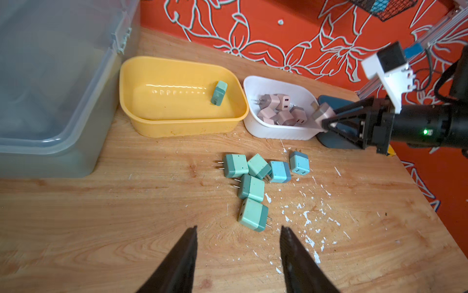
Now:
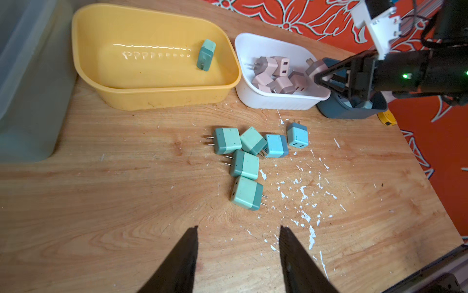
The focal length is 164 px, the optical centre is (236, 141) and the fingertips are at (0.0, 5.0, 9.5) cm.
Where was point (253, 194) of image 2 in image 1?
[259, 215]
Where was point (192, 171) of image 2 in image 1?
[204, 192]
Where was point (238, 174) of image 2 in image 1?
[246, 196]
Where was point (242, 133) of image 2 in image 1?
[249, 159]
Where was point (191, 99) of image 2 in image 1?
[206, 129]
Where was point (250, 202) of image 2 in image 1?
[256, 222]
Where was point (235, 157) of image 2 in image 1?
[243, 181]
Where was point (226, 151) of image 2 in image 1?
[235, 174]
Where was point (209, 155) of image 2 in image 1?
[219, 178]
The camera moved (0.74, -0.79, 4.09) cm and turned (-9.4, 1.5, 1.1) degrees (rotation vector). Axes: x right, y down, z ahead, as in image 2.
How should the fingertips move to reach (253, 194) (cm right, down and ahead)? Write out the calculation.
In image 1: (259, 215)
Lens distortion: small, but non-square pixels can throw off triangulation
Depth by eye ≈ 26.9 cm
Right of the camera ≈ 2.8 cm
Down from the camera ≈ 8.0 cm
From the fingertips = (right, down, depth) − fingertips = (2.8, 8.0, 26.9) − (0.0, 5.0, 9.5) = (2.8, 3.0, 17.4) cm
If I closed now, would that point be between the fingertips? no
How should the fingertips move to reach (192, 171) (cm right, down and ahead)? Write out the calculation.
In image 1: (204, 192)
Lens distortion: small
Corrected for the turn = (204, 192) rotated by (9.4, -1.5, -1.1) degrees = (201, 164)
Shift in x = 201 − 192 = 9 px, too small to triangulate
Depth by eye ≈ 27.4 cm
Right of the camera ≈ -7.3 cm
Down from the camera ≈ 4.6 cm
From the fingertips = (right, down, depth) − fingertips = (-7.3, 4.6, 27.4) − (0.0, 5.0, 9.5) = (-7.3, -0.4, 17.9) cm
If I closed now, would that point be between the fingertips? no
